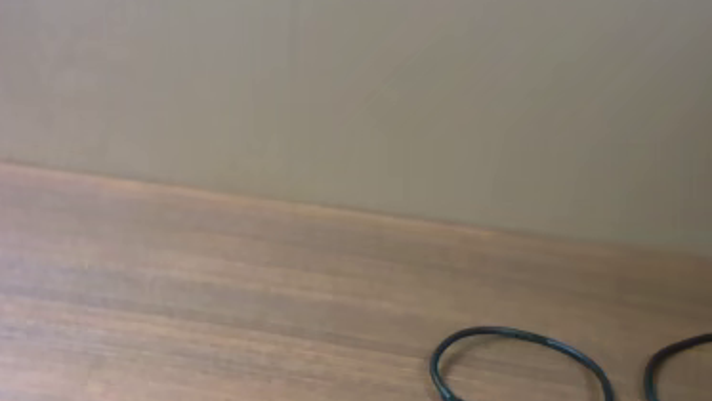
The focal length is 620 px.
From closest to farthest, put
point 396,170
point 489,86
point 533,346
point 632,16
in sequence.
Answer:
point 533,346 < point 632,16 < point 489,86 < point 396,170

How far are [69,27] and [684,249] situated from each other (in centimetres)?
65.0

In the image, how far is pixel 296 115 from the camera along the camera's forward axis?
63.7 centimetres

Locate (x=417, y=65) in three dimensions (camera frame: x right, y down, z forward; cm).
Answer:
(5.9, -12.6, 58.9)

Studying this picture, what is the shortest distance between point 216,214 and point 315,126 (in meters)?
0.13

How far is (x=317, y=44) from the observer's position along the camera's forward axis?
606 millimetres

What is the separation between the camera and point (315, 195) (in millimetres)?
664

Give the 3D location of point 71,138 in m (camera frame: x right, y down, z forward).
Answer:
(-0.296, -0.064, 0.708)

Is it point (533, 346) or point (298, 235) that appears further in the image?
point (298, 235)

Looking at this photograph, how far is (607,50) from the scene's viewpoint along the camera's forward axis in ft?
1.77

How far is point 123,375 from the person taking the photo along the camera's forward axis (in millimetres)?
401

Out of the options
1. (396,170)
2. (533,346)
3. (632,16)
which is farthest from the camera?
(396,170)

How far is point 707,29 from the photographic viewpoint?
513mm

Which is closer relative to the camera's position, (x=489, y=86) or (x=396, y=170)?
(x=489, y=86)

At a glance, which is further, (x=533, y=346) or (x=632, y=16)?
(x=632, y=16)

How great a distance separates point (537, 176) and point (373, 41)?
0.670 feet

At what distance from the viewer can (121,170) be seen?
0.71 m

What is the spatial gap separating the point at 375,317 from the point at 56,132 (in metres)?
0.44

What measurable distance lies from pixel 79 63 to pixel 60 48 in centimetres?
2.2

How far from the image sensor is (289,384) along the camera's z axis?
39.4cm

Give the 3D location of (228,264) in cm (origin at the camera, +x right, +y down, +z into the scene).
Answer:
(-10.4, 5.4, 53.4)

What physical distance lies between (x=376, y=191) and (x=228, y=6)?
22.4 centimetres

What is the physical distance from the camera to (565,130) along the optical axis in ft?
1.89
